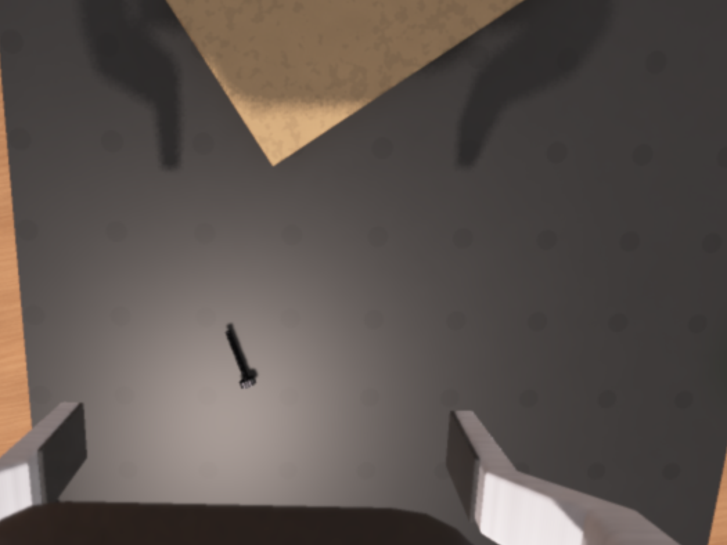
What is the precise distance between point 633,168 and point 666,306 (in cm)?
6.3

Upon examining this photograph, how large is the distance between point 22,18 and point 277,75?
101 millimetres

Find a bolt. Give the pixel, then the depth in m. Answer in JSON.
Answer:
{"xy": [245, 378], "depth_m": 0.266}

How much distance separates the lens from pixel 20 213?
0.807 ft

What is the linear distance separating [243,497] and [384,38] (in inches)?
7.98

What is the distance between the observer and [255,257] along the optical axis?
10.28 inches

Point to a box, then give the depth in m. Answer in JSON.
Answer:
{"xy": [345, 11], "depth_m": 0.226}

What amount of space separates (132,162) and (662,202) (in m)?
0.219

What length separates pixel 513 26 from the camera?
25.7 centimetres

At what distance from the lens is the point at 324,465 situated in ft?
0.929

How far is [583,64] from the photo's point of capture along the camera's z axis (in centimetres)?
26.3

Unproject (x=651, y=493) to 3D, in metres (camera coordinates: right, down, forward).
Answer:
(0.135, 0.104, 0.306)

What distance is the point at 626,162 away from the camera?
0.273 meters

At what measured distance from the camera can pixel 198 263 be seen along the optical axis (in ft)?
0.849

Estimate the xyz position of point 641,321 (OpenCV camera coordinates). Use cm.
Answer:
(12.1, 2.2, 28.8)

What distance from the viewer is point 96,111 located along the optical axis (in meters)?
0.242
